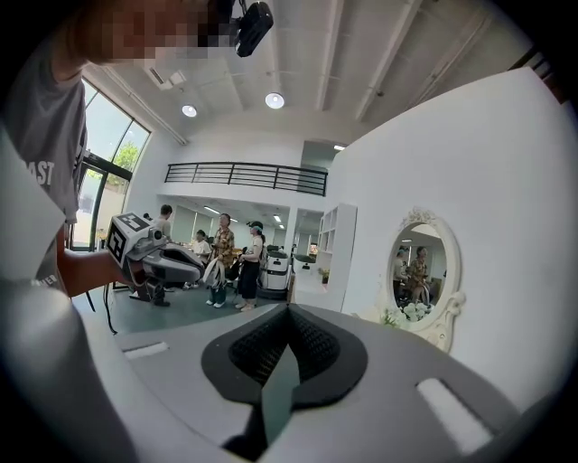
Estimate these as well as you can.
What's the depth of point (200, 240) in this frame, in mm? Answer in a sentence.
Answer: In this image, the depth of point (200, 240) is roughly 3108 mm.
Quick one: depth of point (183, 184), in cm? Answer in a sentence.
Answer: Measured from the camera, point (183, 184) is 435.6 cm away.
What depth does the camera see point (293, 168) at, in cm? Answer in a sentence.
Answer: In this image, the depth of point (293, 168) is roughly 428.6 cm.
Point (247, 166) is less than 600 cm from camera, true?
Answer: yes
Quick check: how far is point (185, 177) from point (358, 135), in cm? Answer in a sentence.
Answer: The estimated distance from point (358, 135) to point (185, 177) is 688.0 cm.
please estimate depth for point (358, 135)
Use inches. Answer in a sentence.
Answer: The distance between the lens and point (358, 135) is 167.3 in.
